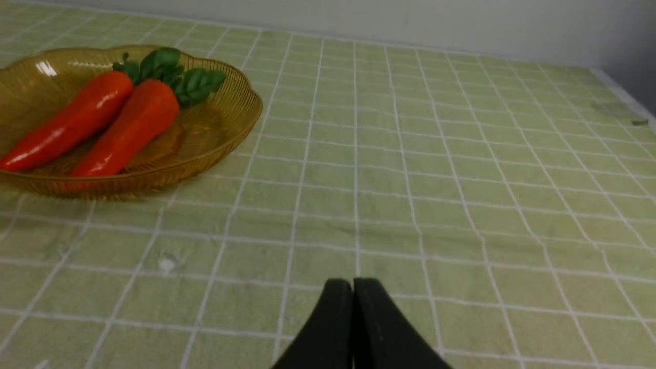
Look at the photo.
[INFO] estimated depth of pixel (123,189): 34 cm.
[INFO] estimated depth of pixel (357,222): 37 cm.
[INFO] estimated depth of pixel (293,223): 36 cm.
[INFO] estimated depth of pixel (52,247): 31 cm.
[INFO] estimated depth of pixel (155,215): 35 cm.
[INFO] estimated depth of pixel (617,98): 67 cm.
